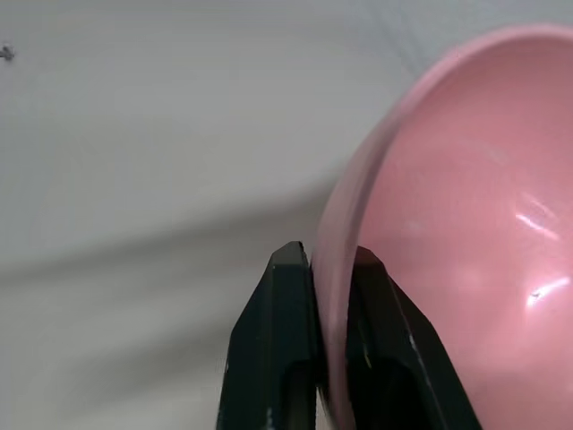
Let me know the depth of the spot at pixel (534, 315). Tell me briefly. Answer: The spot at pixel (534, 315) sits about 145 mm away.
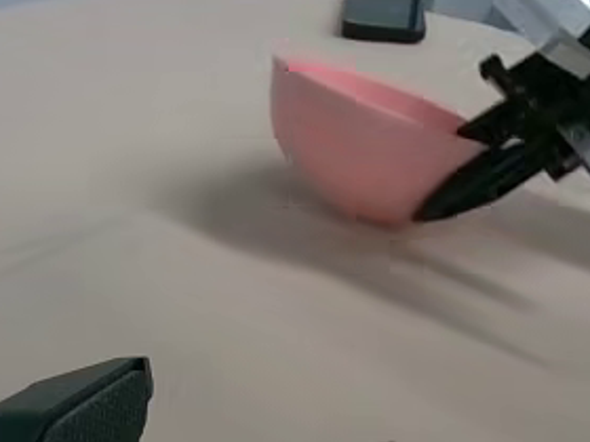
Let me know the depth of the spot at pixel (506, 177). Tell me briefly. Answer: The spot at pixel (506, 177) sits about 401 mm away.
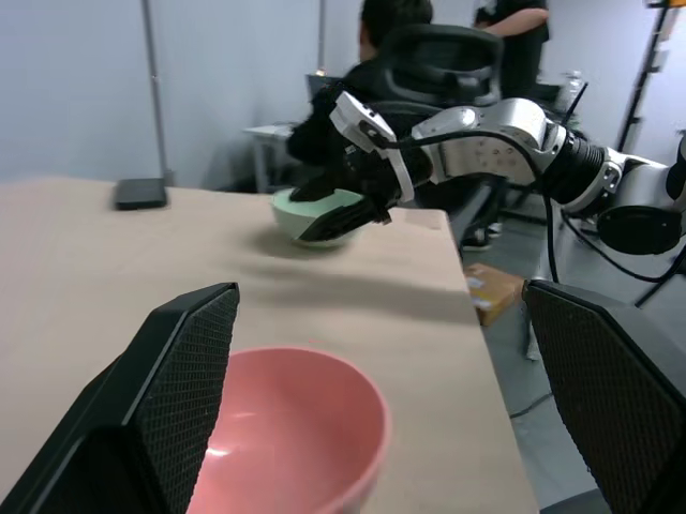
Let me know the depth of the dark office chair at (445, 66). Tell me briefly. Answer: The dark office chair at (445, 66) sits about 843 mm away.
